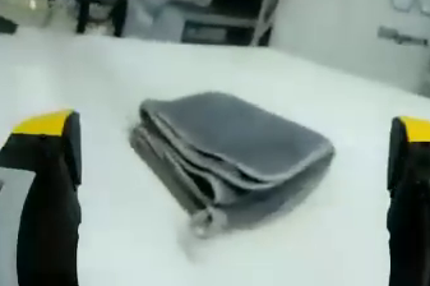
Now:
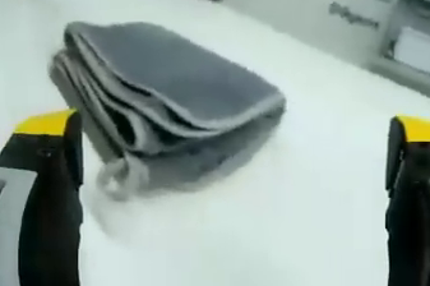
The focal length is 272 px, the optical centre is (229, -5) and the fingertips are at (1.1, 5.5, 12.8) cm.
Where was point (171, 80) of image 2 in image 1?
[236, 143]
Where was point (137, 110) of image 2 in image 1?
[212, 172]
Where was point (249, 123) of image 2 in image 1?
[304, 170]
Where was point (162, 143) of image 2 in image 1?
[235, 196]
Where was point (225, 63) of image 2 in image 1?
[281, 121]
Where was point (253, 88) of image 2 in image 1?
[305, 141]
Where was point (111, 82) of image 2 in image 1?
[188, 151]
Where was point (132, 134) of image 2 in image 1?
[211, 192]
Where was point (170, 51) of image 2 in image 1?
[234, 117]
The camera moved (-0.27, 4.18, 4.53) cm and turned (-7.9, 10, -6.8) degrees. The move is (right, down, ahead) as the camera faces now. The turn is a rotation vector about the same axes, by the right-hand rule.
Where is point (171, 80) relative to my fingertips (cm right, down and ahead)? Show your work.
In image 1: (236, 143)
Lens distortion: too large to triangulate
Depth ≈ 20.8 cm
Right of the camera ≈ -4.7 cm
Down from the camera ≈ 6.9 cm
From the fingertips = (right, down, depth) − fingertips = (-4.7, 6.9, 20.8) − (1.1, 5.5, 12.8) = (-5.8, 1.4, 8.0) cm
Between the fingers? no
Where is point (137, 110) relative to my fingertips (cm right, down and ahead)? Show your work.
In image 1: (212, 172)
Lens distortion: too large to triangulate
Depth ≈ 15.8 cm
Right of the camera ≈ -6.0 cm
Down from the camera ≈ 7.5 cm
From the fingertips = (right, down, depth) − fingertips = (-6.0, 7.5, 15.8) − (1.1, 5.5, 12.8) = (-7.1, 2.0, 3.0) cm
Between the fingers? no
